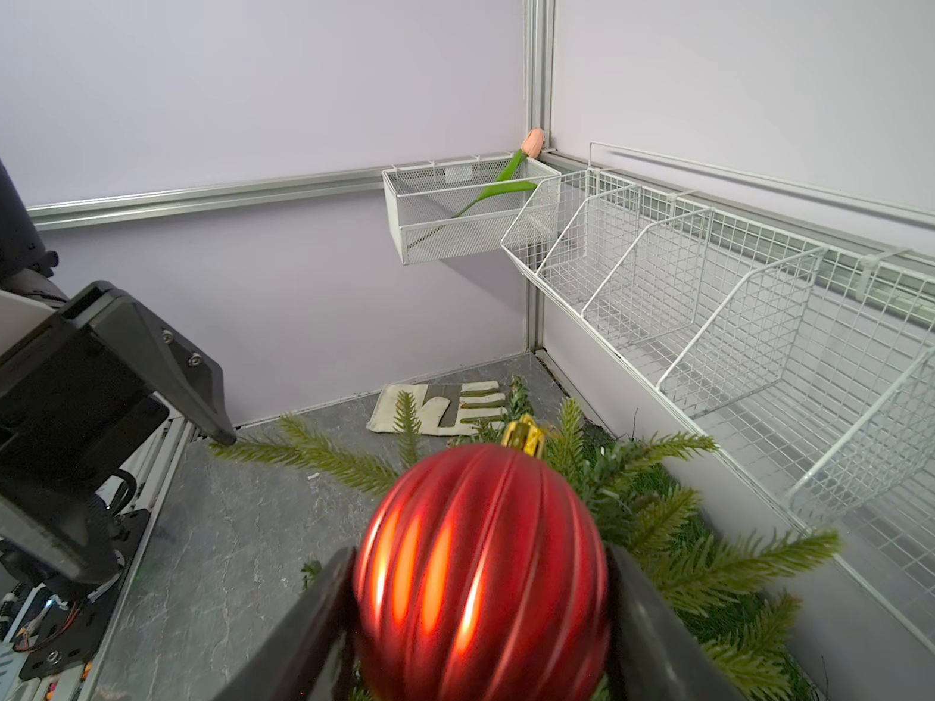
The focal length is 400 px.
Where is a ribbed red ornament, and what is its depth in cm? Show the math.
Location: (480, 564)
Edges: (353, 579), (606, 579)
Apparent size = 606 - 353 = 253 px
True size ~ 4.7 cm
Depth = focal length * true size / apparent size = 400 * 4.7 / 253 = 7.4 cm
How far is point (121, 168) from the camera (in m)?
0.58
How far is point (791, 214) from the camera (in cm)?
34.8
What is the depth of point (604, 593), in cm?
7.5
